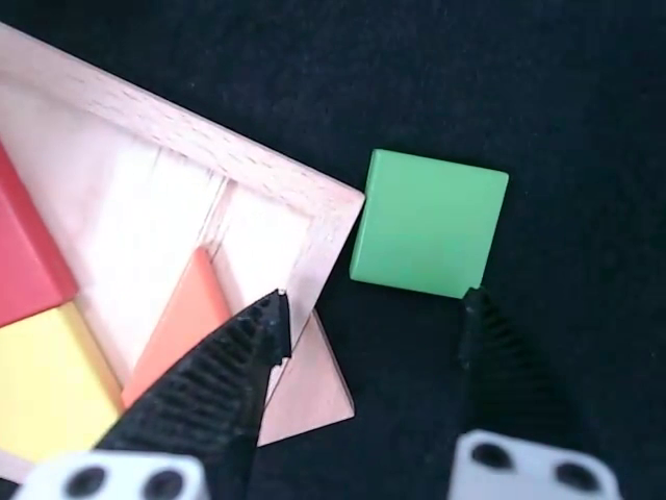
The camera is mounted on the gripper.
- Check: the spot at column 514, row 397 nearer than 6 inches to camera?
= Yes.
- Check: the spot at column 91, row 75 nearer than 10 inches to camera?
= Yes.
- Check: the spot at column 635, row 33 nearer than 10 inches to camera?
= Yes.
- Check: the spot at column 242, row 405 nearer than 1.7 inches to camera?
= No.
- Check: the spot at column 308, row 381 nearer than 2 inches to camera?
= No.
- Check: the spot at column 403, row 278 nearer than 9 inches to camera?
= Yes.
